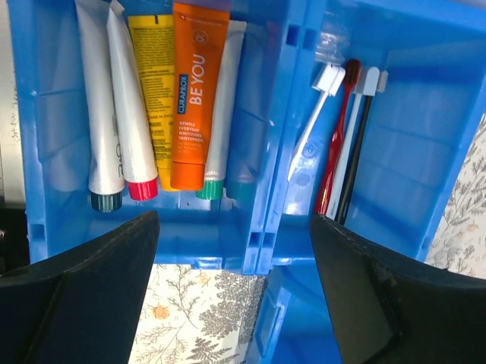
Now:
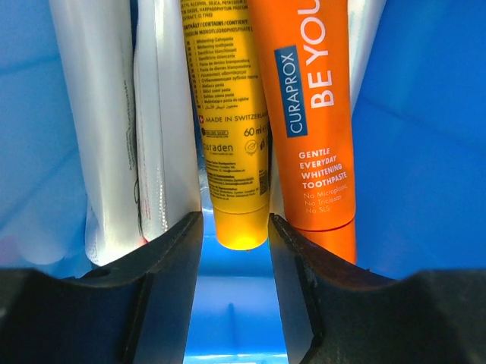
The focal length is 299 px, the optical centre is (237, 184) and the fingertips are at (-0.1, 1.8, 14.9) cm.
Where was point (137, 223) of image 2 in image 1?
[118, 169]
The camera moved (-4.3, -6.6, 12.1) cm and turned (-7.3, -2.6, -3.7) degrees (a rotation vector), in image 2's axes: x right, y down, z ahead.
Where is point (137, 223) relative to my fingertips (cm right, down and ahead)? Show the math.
Match in image 1: (118, 169)
Lens distortion: small
Without the rotation = (118, 169) rotated by (7.3, 2.6, 3.7) degrees = (134, 124)
Parallax in y = 124 − 223 = -99 px
Pixels from centre = 124 − 184 = -60 px
Depth = (focal length × move down − pixels from centre × move ahead) / parallax = (299 × (-6.6) − (-60) × 12.1) / (-99) = (-1973.4 − (-726)) / (-99) = -1247.4 / (-99) = 12.6 cm
Right of the camera = (x − centre x) × depth / focal length = (137 − 237) × 12.6 / 299 = -4.2 cm
Down from the camera = (y − centre y) × depth / focal length = (223 − 184) × 12.6 / 299 = 1.6 cm
Offset = (right, down, depth) − fingertips = (-4.2, 1.6, 12.6) − (-0.1, 1.8, 14.9) = (-4.1, -0.2, -2.3) cm
Between the fingers? no
